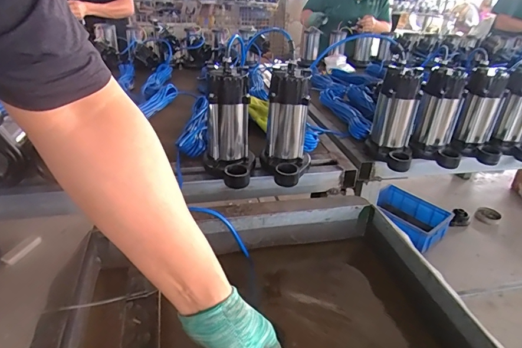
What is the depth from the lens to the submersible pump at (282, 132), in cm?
79.4
